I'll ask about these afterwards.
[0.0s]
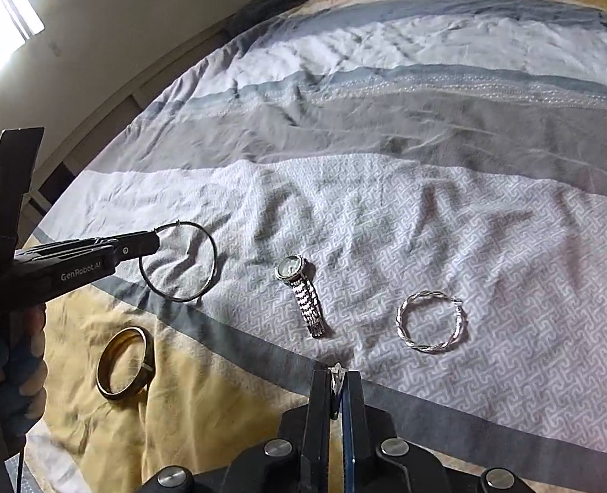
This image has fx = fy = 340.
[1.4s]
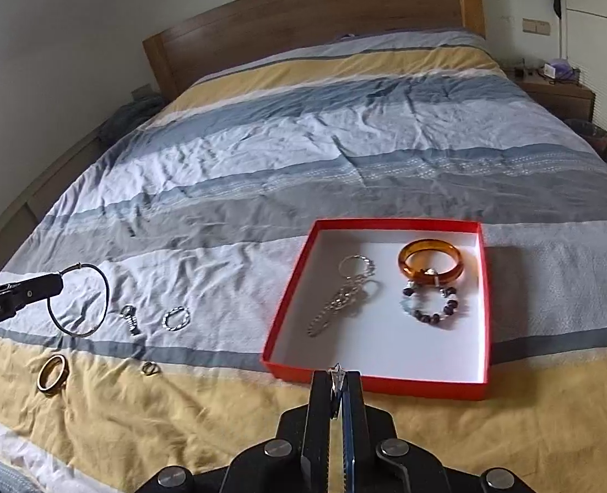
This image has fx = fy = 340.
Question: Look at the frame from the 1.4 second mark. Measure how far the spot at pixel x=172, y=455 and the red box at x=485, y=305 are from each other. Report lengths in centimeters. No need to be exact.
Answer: around 35 cm

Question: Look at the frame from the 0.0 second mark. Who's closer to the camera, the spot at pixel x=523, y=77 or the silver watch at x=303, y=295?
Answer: the silver watch at x=303, y=295

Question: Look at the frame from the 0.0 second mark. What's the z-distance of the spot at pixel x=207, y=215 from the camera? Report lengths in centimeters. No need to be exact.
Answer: around 35 cm

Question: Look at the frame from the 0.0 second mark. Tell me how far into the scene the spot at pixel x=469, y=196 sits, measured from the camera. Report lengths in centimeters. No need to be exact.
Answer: around 23 cm

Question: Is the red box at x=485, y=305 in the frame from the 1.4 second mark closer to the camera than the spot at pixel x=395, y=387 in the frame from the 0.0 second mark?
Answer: no

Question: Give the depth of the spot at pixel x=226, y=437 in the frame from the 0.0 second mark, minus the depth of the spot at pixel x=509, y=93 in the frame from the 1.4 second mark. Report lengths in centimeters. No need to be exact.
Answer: -64 cm

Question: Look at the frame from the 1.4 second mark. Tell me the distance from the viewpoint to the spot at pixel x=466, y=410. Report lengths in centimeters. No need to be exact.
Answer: around 24 cm

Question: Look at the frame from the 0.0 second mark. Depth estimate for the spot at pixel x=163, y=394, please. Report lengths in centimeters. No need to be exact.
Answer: around 22 cm

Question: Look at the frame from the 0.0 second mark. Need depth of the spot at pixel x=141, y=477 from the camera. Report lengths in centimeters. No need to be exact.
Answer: around 18 cm

